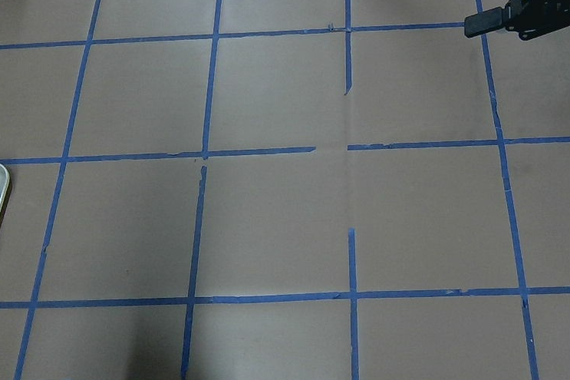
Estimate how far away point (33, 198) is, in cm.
87.7
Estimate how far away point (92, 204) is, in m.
0.867
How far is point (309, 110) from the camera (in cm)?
91.5
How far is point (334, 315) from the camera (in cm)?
77.5
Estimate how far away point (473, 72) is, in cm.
93.3
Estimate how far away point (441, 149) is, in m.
0.870
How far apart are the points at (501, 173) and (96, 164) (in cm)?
66.7
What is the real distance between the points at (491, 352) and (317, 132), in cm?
42.8
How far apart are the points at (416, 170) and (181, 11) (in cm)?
54.8
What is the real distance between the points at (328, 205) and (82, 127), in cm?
45.5
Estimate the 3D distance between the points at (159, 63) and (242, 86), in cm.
16.8
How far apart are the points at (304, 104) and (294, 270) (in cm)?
28.8
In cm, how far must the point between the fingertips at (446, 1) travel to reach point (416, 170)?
40.0
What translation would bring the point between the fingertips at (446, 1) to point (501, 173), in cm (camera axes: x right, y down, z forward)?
15.9, 17.1, 35.4
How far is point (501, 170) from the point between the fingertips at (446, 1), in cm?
42.5
